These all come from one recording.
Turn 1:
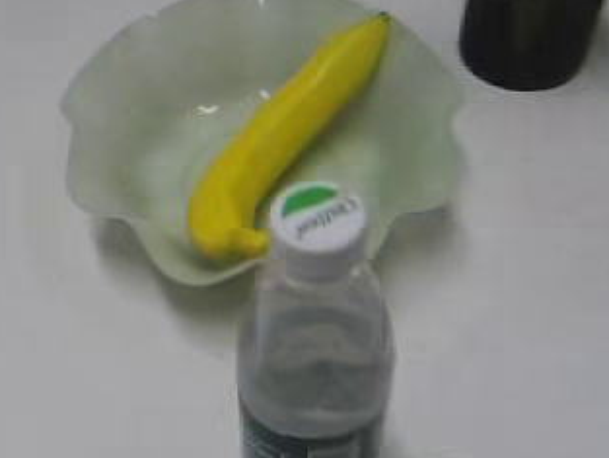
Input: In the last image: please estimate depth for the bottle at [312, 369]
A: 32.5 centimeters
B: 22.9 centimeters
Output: A
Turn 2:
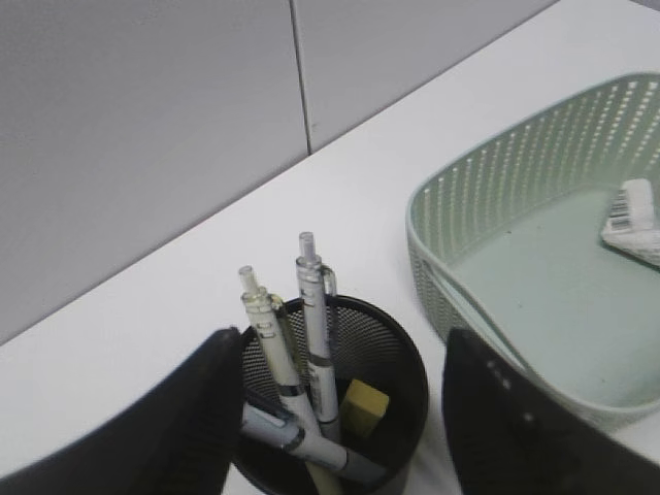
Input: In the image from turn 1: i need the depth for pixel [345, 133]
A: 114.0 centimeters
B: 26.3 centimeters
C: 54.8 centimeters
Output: C
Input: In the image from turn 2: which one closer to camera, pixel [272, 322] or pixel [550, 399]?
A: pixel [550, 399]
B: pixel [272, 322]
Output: A
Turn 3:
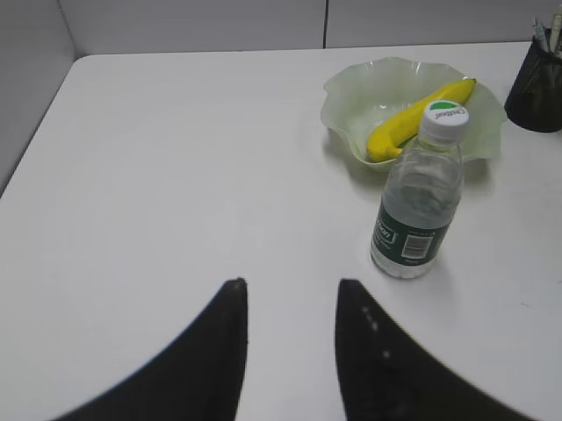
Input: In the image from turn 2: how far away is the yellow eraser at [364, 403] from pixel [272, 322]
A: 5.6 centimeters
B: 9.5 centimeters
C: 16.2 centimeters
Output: A
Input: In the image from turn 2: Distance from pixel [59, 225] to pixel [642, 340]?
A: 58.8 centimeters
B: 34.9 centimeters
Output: B
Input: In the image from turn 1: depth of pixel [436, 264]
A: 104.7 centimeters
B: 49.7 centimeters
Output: B
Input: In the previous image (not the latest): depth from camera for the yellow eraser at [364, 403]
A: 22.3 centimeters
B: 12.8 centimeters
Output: A
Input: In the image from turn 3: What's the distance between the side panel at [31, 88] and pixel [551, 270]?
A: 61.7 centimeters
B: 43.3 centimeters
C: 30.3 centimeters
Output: A
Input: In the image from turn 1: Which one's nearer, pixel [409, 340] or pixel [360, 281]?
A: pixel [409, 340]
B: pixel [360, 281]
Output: B
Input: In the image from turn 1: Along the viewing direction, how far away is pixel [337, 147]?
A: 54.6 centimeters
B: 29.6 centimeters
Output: A
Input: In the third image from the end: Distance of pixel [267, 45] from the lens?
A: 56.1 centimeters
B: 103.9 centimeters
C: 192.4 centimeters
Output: A
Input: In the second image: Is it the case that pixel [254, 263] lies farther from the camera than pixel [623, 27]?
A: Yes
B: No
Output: B
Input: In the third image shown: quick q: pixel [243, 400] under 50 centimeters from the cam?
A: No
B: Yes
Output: B
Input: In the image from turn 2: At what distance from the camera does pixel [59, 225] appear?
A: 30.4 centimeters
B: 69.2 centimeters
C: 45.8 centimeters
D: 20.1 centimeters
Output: A
